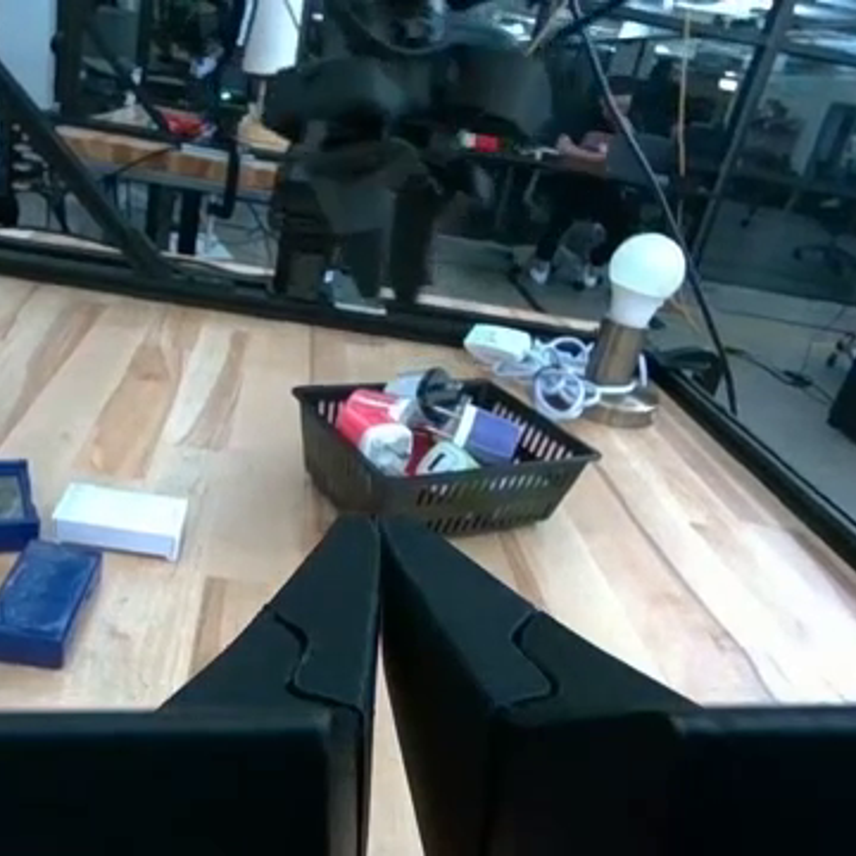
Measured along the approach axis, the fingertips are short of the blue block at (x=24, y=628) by 158 millimeters.
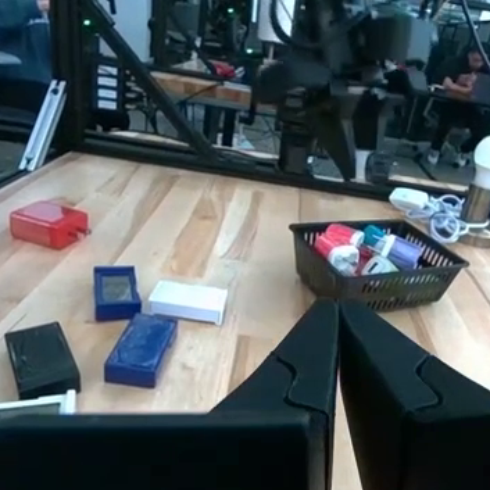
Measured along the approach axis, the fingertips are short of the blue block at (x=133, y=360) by 164 millimeters.
